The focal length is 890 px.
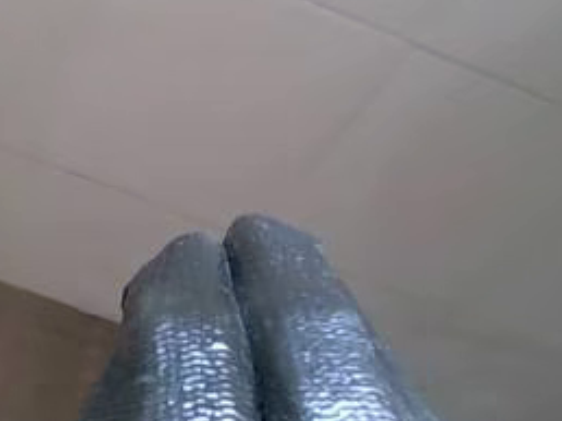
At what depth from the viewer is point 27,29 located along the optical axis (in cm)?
56.5

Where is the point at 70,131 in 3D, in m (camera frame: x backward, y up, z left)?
(-0.636, 0.058, 0.157)

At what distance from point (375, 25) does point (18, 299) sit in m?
0.462

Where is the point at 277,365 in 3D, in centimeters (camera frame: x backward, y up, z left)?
(-6.7, -1.2, 0.0)

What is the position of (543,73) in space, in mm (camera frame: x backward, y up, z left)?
(-567, 85, -159)

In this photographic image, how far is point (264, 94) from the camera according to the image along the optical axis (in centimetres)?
59.5

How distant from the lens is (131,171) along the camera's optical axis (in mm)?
665

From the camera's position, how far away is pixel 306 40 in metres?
0.559

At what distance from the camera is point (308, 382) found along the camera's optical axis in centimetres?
6.5

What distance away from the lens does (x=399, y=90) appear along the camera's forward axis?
0.585 metres

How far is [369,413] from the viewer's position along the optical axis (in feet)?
0.211

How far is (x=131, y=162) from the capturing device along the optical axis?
2.160ft

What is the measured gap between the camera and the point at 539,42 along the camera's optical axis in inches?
21.67
